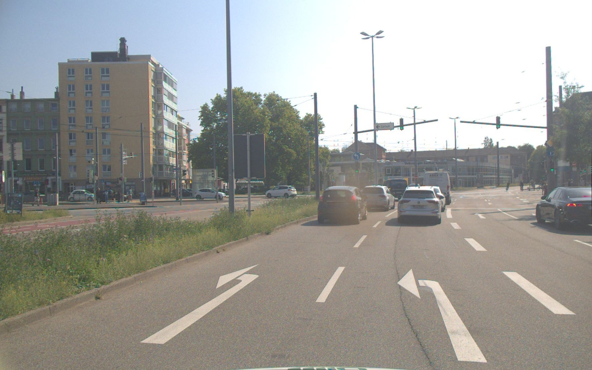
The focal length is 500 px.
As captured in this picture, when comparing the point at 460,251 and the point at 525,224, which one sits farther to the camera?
the point at 525,224

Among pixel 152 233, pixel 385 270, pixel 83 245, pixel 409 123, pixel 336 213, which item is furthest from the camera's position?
pixel 409 123

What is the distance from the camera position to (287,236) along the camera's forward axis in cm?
1485

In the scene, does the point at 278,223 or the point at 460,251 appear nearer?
the point at 460,251

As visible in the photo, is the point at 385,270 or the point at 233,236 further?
the point at 233,236

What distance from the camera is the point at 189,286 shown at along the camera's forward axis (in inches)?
299

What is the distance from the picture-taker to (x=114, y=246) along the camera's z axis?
1019cm

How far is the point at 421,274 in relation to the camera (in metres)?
8.67

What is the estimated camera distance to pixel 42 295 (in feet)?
19.9

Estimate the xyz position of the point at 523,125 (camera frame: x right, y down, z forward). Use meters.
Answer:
(16.12, -3.91, 36.01)

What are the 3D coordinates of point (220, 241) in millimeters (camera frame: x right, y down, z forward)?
(-1927, 1363, 11931)

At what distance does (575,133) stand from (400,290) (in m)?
24.1

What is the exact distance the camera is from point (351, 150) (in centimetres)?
3789

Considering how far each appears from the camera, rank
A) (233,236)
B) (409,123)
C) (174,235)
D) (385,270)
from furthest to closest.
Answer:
(409,123)
(233,236)
(174,235)
(385,270)

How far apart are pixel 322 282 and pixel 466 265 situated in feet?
11.3

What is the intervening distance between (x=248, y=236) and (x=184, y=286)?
20.1 ft

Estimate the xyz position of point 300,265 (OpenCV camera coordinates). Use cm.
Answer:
(-1, 153, 961)

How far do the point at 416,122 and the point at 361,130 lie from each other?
162 inches

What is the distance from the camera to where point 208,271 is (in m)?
8.91

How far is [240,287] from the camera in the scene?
7479 millimetres

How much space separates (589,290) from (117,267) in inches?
280

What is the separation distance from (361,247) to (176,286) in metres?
5.74

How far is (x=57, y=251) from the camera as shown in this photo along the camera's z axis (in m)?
8.21
